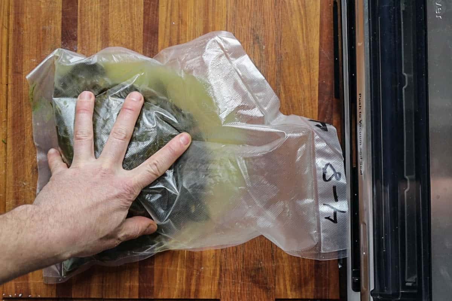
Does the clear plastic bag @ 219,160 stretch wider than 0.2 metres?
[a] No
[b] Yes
b
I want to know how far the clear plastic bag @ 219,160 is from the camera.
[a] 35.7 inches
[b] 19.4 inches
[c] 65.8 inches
b
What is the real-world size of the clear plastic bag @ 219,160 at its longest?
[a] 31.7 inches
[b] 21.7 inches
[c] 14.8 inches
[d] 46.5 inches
c
